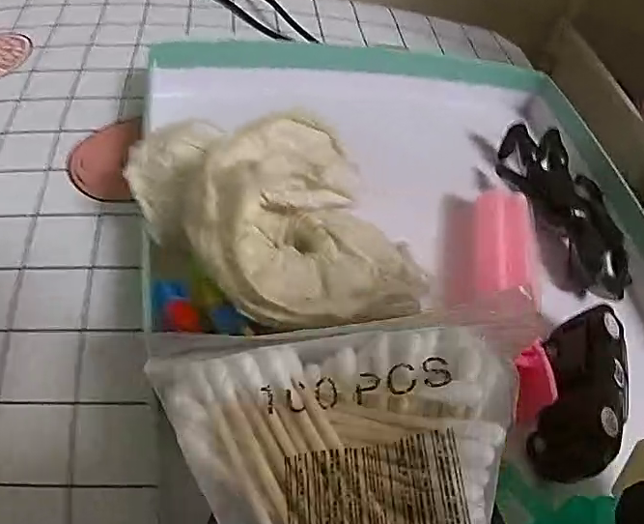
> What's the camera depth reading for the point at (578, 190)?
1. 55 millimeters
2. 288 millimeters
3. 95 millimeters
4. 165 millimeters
2.
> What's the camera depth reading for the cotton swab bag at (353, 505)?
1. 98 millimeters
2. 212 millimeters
1.
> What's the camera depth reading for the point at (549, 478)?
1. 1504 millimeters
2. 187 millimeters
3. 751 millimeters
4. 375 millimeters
2.
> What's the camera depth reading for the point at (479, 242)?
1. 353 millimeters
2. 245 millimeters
2.
